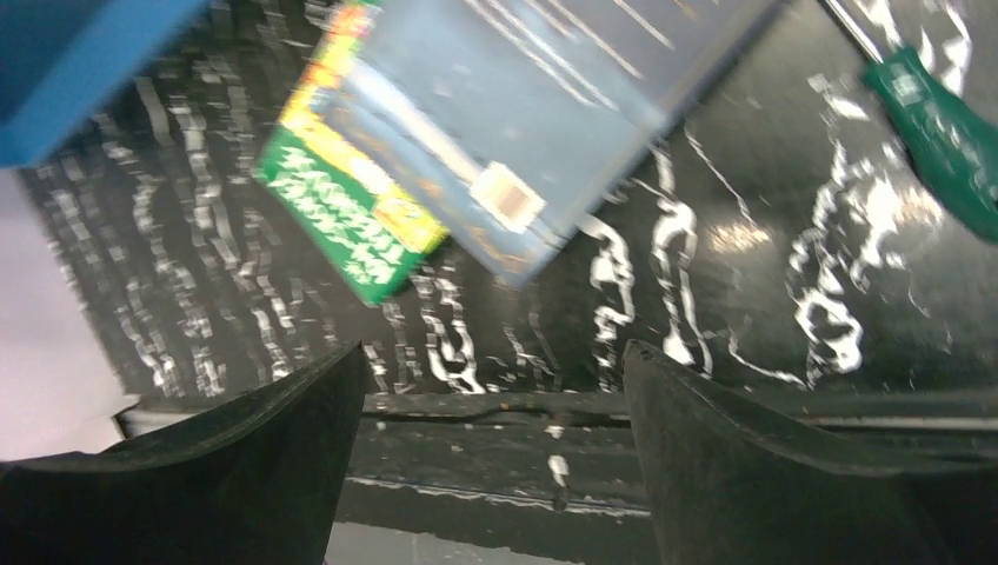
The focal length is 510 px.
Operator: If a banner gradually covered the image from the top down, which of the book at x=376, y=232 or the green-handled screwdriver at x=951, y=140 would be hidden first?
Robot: the green-handled screwdriver
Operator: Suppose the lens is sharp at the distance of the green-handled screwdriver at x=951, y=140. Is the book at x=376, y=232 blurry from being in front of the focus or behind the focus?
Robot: behind the focus
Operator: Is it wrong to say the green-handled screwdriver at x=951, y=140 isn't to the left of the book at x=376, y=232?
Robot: no
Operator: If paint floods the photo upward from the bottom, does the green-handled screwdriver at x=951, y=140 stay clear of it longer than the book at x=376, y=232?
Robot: yes
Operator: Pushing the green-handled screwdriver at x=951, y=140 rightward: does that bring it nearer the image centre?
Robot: no
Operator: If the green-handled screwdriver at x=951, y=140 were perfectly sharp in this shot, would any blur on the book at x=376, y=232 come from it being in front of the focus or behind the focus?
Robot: behind the focus
